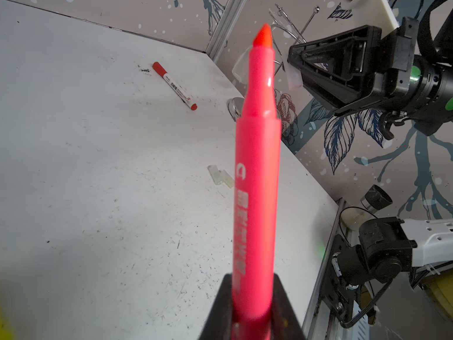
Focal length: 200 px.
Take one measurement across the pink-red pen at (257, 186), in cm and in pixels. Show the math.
Actual span ≈ 1.4 cm
Opposite edges: (235, 186), (277, 187)
Span in pixels = √((277 - 235)² + (187 - 186)²) = 42 px
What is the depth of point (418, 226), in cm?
34.4
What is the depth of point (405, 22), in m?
0.171
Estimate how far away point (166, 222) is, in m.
0.276
